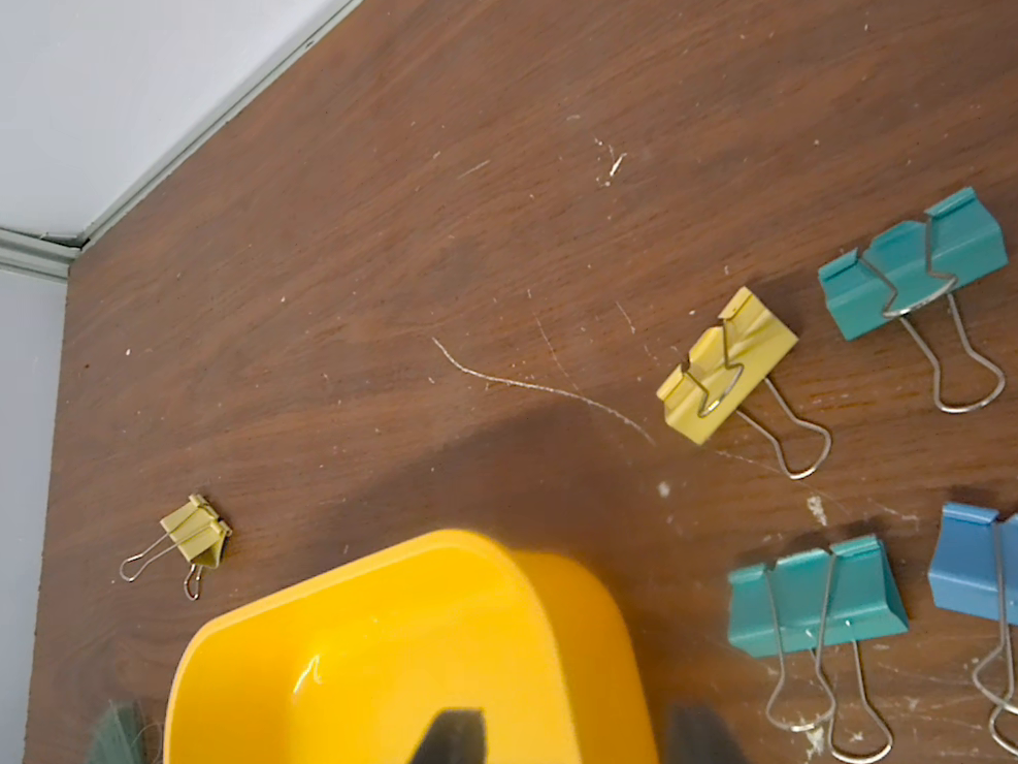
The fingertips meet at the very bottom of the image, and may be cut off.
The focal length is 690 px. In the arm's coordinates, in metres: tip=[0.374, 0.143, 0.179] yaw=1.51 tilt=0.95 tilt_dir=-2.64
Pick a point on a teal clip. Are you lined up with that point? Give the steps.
Teal clip: pixel (948, 251)
Where the gripper would land if it went straight down: (851, 660)
Error right in the picture ~ 0.044 m
Error up in the picture ~ 0.111 m
Picture right, in the arm's axes = (cos(yaw), sin(yaw)) = (cos(1.51), sin(1.51)) = (0.061, 0.998)
Picture up, in the arm's axes = (-sin(yaw), cos(yaw)) = (-0.998, 0.061)
Move = error right * picture right + error up * picture up = 0.044 * (0.061, 0.998) + 0.111 * (-0.998, 0.061) = (-0.108, 0.051) m
Goal = tip + move = (0.374, 0.143) + (-0.108, 0.051) = (0.266, 0.194) m
Distance to move = sqrt((-0.108)**2 + 0.051**2) = 0.119 m
Lined up (within 0.02 m)? 0.119 >= 0.02, so no
